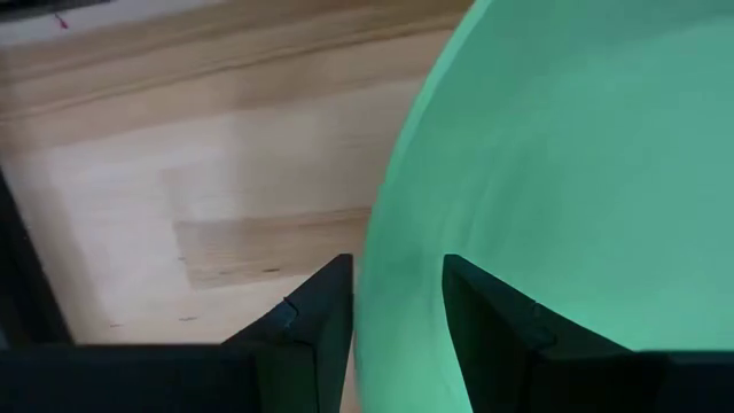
distance from camera to pixel (553, 129) - 11.4 centimeters
Distance (pixel (508, 110), pixel (430, 38)) - 3.2 centimeters
direct distance pixel (67, 376)–pixel (71, 188) - 11.6 centimeters
